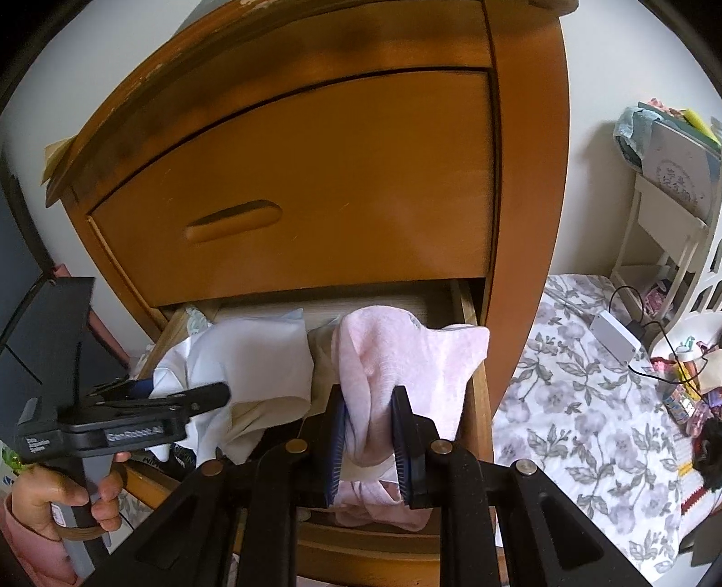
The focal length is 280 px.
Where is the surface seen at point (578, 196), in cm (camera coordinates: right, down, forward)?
(46.0, -22.1, 44.0)

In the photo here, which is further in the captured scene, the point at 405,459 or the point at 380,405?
the point at 380,405

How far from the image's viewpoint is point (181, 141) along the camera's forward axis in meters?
0.148

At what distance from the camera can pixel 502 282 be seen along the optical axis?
0.624ft

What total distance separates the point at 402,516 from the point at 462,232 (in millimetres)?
201

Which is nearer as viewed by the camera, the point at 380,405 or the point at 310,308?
the point at 380,405

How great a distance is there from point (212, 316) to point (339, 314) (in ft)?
0.673

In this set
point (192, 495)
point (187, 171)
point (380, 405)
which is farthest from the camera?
point (187, 171)

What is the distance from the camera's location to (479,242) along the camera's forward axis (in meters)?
0.181

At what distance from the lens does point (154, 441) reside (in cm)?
11.1

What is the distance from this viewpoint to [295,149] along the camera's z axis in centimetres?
15.3

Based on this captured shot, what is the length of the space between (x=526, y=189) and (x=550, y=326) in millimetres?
426

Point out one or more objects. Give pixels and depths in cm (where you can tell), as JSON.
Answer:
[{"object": "white shelf", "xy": [665, 235]}, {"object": "pink cloth", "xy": [406, 358], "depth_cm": 13.9}, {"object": "floral bedspread", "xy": [579, 408], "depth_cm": 31.9}]

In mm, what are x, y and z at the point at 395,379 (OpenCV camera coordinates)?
(16, 39, 122)

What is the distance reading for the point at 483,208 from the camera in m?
0.163

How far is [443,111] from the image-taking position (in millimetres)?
126

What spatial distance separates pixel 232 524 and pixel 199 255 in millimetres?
223

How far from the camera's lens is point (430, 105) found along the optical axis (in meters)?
0.125
